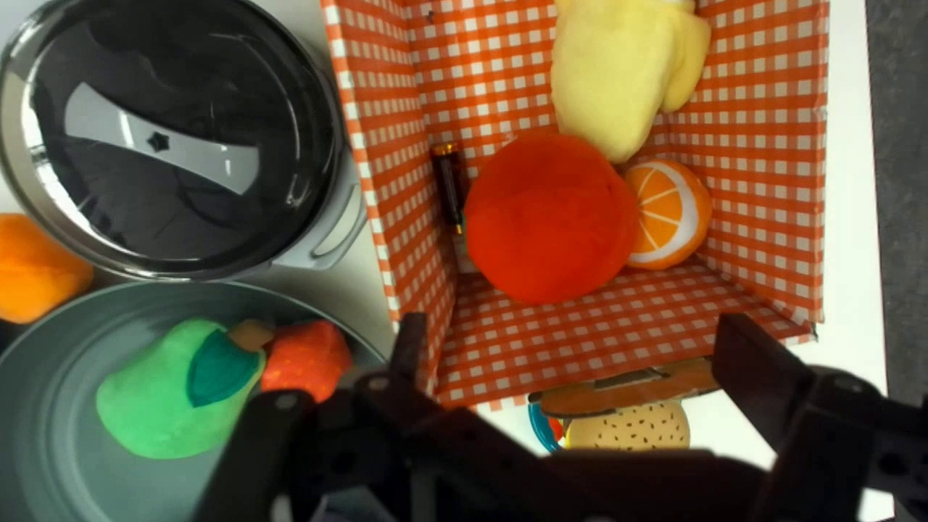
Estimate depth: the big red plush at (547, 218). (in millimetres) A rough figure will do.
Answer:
227
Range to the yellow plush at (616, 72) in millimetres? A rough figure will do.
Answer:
236
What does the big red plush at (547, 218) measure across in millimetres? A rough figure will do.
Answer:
77
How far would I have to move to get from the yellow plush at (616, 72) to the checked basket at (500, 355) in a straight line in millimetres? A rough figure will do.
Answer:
139
